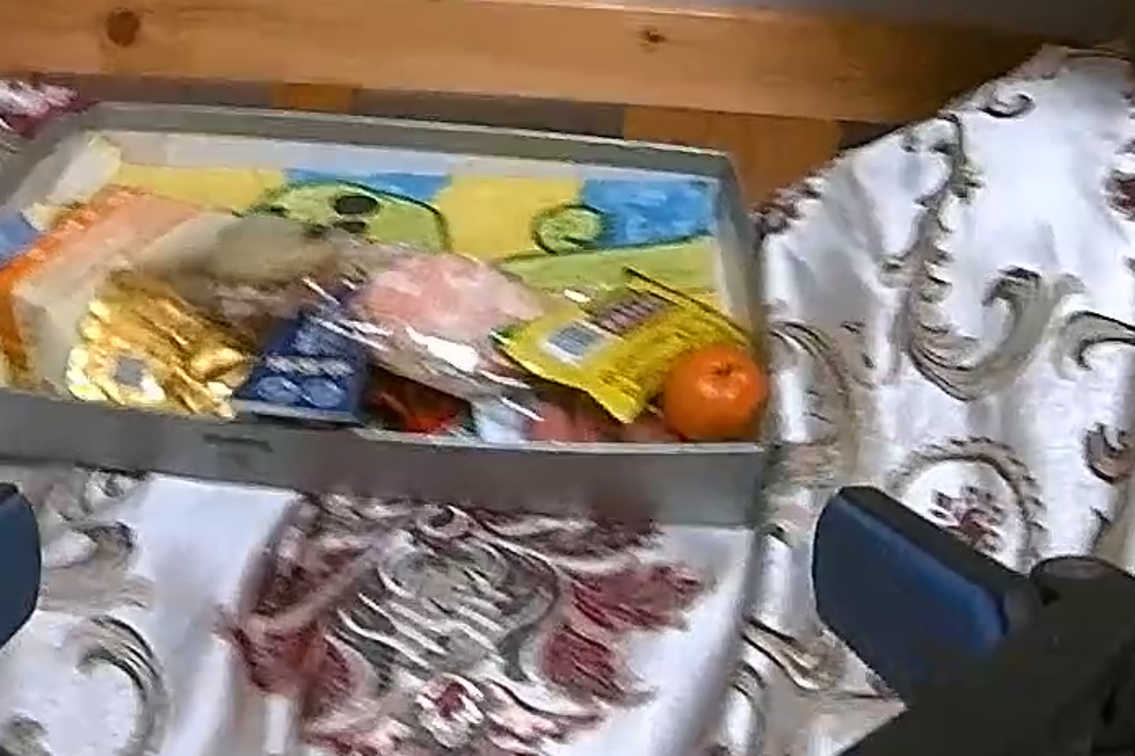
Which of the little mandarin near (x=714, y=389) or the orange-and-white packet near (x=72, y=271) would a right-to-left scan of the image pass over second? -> the orange-and-white packet
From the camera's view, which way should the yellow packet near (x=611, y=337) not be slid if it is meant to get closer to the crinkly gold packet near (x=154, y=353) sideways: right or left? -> right
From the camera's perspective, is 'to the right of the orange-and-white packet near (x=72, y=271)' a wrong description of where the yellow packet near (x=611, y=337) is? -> no
